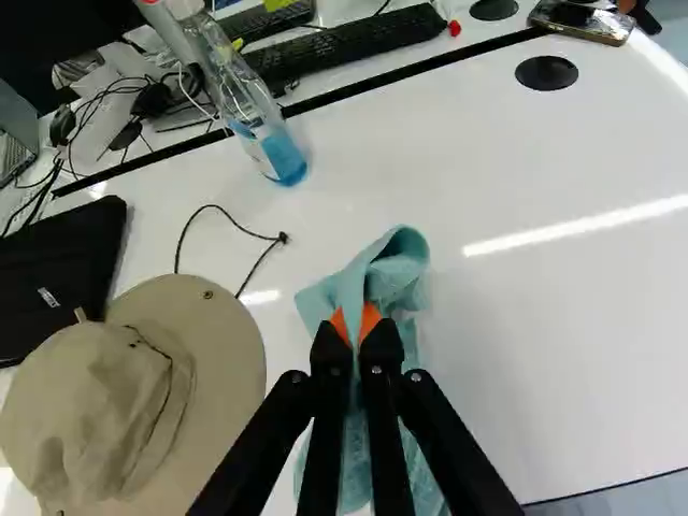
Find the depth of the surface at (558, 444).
Close to 8.6 in.
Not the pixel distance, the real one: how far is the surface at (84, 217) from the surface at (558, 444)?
That's roughly 27.7 in.
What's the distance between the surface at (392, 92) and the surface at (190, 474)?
That's roughly 23.5 in.
